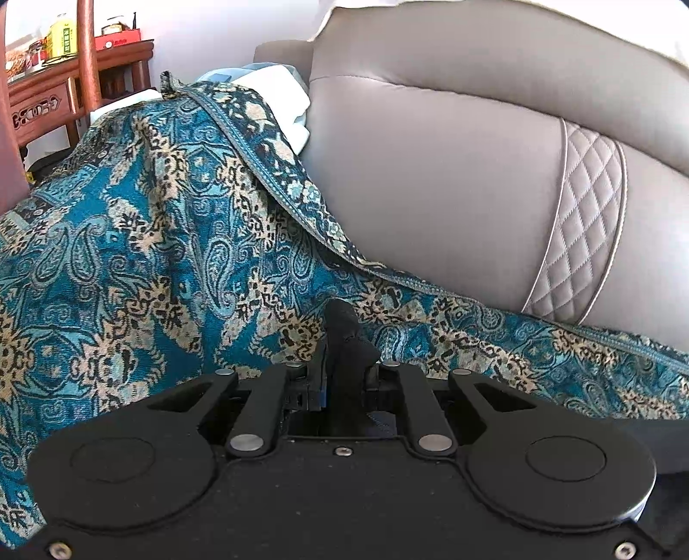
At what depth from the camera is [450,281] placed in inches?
13.85

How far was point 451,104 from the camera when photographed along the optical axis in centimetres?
31.3

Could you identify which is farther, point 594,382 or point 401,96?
point 401,96

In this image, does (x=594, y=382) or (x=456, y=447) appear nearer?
(x=456, y=447)

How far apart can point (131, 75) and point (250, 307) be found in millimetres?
1127

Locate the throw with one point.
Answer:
(150,258)

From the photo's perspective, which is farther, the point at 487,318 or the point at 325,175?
the point at 325,175

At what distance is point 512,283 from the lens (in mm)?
322

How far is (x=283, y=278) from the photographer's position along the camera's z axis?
1.116ft

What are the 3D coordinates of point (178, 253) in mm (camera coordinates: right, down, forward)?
(-133, -14, 237)

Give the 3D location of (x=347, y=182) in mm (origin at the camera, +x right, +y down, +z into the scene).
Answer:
(6, -104, 371)

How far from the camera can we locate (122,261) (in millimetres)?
221

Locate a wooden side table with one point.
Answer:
(51, 86)

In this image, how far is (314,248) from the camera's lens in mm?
367

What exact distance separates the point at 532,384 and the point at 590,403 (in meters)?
0.070

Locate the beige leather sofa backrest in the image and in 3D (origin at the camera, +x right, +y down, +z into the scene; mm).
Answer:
[452,172], at (118, -105, 318)

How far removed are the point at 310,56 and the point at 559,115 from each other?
1.306ft

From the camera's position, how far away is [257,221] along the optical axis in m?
0.322

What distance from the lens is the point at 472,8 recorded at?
25.3 cm
